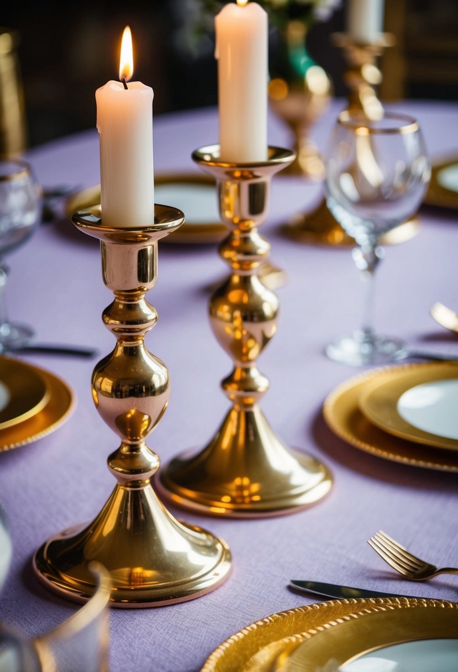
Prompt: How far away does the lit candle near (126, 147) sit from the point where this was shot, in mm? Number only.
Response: 708

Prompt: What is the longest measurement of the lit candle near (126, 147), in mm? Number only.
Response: 105

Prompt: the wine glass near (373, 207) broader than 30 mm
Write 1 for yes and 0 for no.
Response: 1

